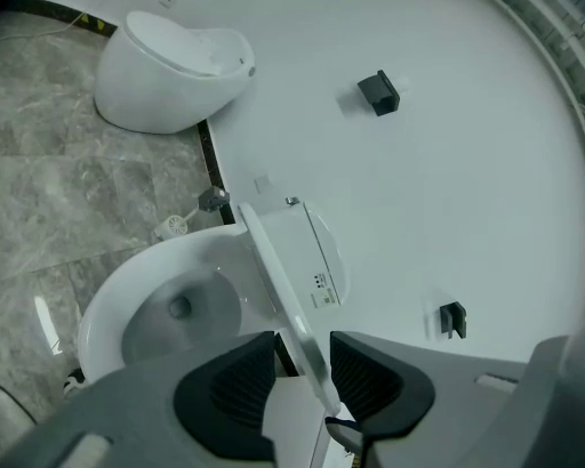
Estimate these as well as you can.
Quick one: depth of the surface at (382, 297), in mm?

761 mm

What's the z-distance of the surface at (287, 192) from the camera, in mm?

896 mm

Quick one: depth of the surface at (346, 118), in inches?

29.5 in

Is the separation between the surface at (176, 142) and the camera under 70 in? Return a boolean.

true

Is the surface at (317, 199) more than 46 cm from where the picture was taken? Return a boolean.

true

